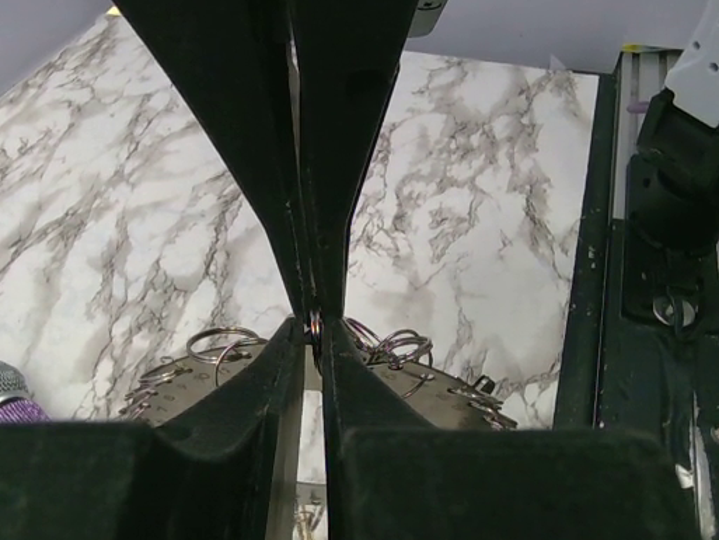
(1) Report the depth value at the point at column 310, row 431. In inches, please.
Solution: The depth is 15.3 inches.
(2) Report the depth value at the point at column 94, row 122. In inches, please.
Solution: The depth is 25.1 inches.
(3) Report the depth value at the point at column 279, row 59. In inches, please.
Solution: The depth is 3.6 inches.
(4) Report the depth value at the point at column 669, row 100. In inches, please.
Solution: The depth is 15.0 inches.
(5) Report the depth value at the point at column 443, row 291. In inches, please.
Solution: The depth is 18.2 inches.
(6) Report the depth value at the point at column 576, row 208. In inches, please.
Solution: The depth is 20.4 inches.
